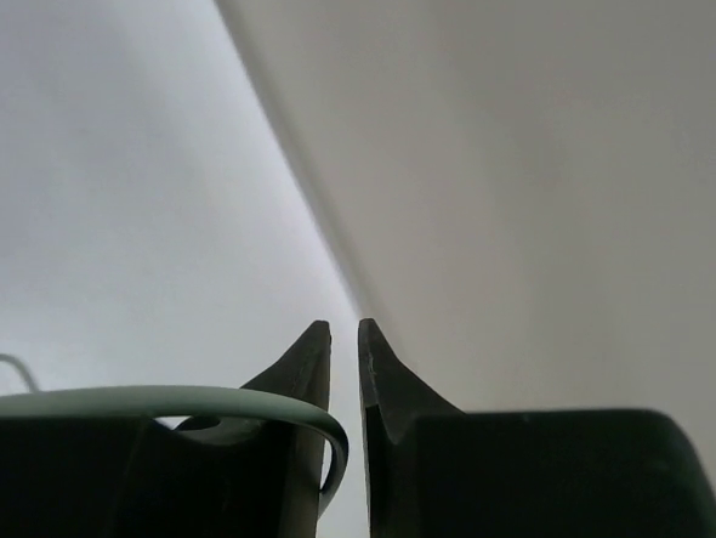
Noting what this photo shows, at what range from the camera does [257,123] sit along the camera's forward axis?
536 mm

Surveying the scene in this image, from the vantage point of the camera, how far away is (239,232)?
0.499 m

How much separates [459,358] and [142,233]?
1.285 ft

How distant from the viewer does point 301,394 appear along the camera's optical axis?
0.293ft

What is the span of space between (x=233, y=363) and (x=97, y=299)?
14.0cm

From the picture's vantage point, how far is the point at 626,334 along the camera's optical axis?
46.0cm

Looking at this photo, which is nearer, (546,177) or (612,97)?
(612,97)

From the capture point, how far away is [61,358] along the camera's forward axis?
365 millimetres

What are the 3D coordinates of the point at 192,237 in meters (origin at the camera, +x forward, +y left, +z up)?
(0.459, 0.158, 0.030)

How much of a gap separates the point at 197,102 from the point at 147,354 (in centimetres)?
25.1

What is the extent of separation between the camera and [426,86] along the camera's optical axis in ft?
1.473

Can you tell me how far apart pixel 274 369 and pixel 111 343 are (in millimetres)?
349

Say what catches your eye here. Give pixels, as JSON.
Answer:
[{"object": "thin mint strand", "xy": [153, 401]}]

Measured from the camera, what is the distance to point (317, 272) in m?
0.571

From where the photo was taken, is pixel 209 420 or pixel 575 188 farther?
pixel 575 188

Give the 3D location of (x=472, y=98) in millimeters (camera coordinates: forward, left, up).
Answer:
(430, -103, 153)

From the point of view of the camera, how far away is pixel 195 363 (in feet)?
1.458

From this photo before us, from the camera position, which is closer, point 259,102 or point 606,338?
point 606,338
